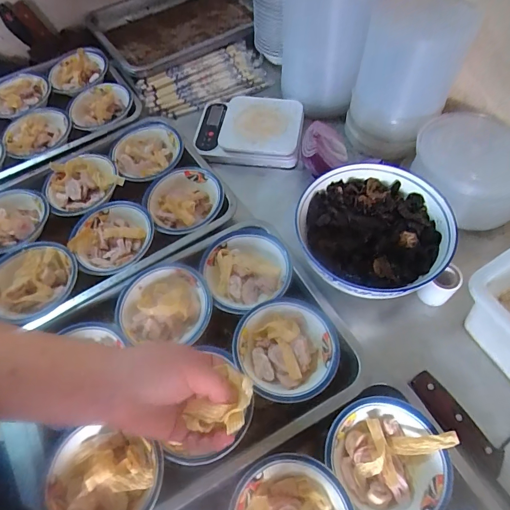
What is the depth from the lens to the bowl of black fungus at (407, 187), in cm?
53.8
